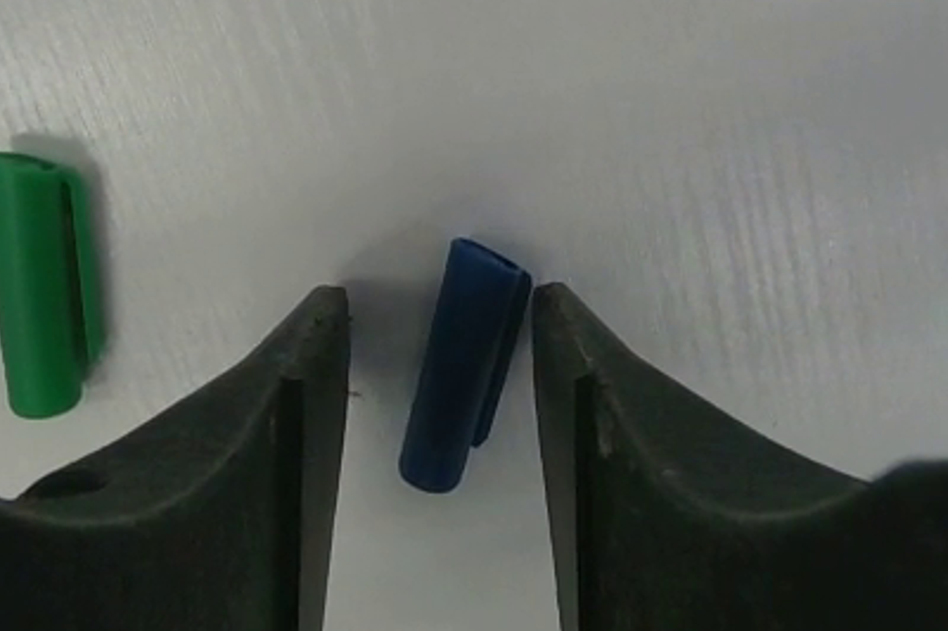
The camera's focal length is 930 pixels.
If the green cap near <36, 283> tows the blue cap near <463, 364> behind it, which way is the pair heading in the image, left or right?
left
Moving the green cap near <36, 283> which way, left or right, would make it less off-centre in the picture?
right
